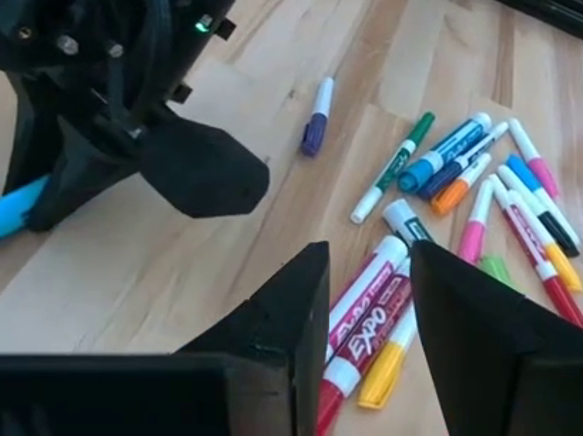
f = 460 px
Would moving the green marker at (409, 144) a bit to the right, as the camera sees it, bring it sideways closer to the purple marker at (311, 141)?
no

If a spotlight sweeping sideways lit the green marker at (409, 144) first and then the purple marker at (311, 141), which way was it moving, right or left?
left

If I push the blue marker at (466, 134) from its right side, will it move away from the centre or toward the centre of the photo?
toward the centre

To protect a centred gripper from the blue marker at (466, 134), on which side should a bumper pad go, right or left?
right

